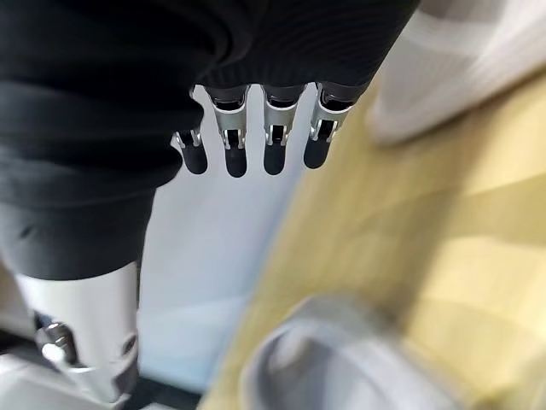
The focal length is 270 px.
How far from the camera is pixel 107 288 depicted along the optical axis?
7.1 centimetres

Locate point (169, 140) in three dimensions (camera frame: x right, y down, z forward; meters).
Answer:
(-0.021, -0.018, 0.063)

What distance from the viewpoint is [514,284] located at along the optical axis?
142 mm

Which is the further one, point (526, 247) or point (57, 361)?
point (526, 247)

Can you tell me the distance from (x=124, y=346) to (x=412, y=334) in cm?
18.4

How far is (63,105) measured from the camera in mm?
45

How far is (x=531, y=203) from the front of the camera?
14.7 centimetres

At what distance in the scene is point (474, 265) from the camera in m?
0.166

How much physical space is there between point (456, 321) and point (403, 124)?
19.2 centimetres

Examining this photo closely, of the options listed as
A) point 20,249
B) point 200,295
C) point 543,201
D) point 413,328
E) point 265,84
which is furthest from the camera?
point 200,295

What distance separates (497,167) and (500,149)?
0.014 m

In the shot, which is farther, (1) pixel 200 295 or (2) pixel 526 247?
(1) pixel 200 295

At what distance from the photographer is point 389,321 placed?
0.206 metres

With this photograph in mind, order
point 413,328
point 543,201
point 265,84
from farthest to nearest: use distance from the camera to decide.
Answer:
1. point 413,328
2. point 543,201
3. point 265,84

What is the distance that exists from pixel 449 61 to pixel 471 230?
0.138 metres

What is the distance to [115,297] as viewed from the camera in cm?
7.4

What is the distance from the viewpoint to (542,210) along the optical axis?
0.462ft

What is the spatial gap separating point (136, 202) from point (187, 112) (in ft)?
0.080

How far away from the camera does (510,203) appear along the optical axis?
0.519 feet

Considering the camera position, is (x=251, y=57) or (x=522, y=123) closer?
(x=251, y=57)

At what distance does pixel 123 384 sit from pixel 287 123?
13.9 cm

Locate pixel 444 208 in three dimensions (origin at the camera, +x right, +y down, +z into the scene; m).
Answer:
(0.137, -0.007, 0.201)

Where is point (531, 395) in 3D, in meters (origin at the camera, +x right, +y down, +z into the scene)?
(0.123, 0.080, 0.118)
